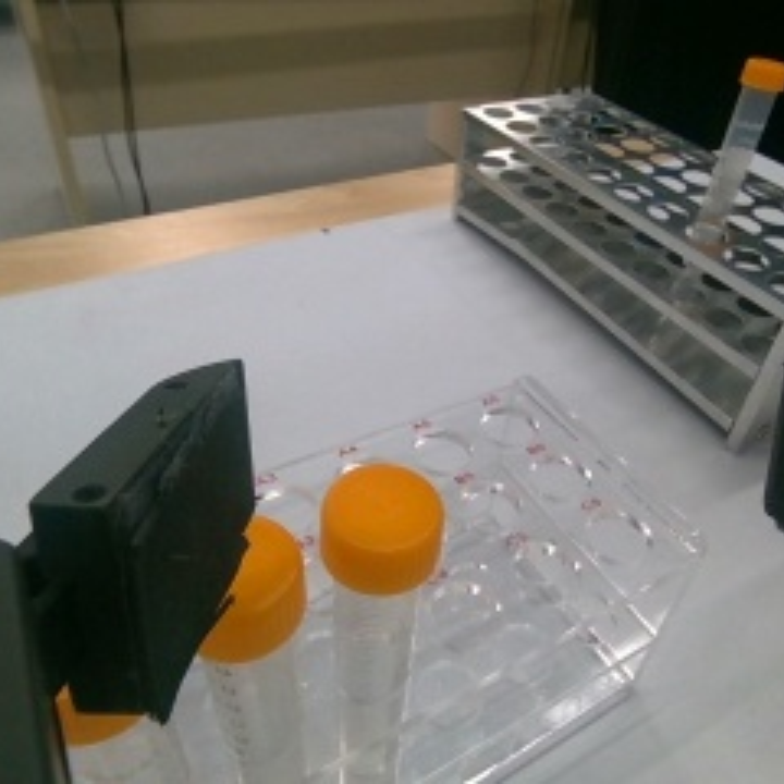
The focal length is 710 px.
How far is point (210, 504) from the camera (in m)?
0.08
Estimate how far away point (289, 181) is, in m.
2.08
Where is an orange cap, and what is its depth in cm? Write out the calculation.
Location: (383, 504)
Opposite edges: (382, 465), (382, 592)
Size in the image = 592 - 465 = 127 px
Actual size ~ 2.1 cm
Depth = focal length * actual size / size in the image = 710 * 2.1 / 127 = 11.7 cm
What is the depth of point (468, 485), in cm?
19.1
